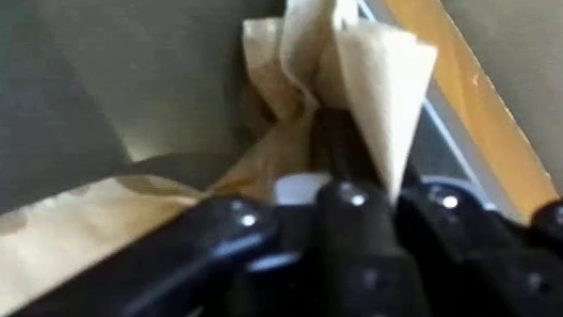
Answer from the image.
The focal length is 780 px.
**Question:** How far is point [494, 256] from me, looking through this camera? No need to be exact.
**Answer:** about 11 centimetres

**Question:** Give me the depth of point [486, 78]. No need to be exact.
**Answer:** about 100 centimetres

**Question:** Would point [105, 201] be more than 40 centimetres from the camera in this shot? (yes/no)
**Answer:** no

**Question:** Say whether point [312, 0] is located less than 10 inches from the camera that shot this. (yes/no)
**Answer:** yes

